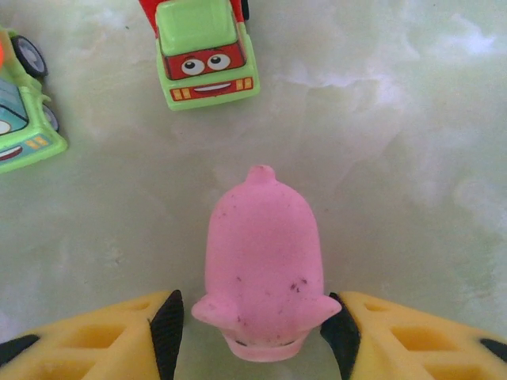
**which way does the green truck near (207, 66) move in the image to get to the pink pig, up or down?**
Down

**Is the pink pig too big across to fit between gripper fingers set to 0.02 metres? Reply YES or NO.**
YES

